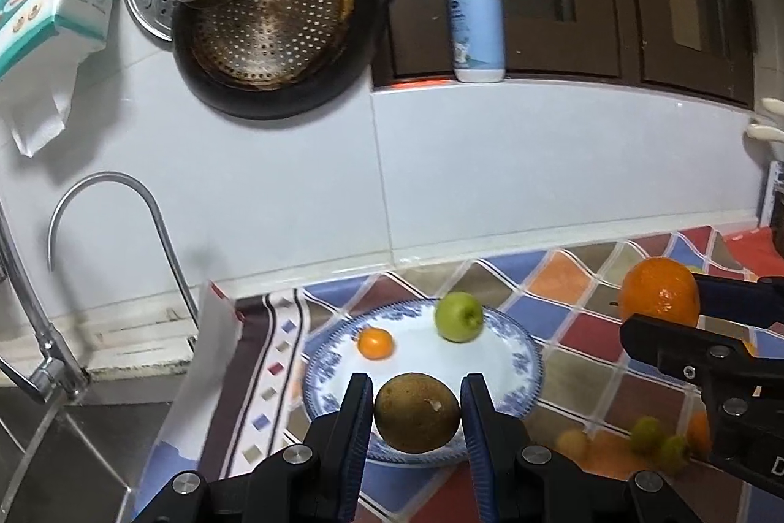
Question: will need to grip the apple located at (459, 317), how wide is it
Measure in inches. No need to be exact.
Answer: roughly 2 inches

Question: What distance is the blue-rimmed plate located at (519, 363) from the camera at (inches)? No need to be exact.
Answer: roughly 13 inches

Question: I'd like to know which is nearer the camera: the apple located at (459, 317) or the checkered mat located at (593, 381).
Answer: the checkered mat

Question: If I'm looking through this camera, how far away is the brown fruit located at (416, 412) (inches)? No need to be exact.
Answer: roughly 4 inches

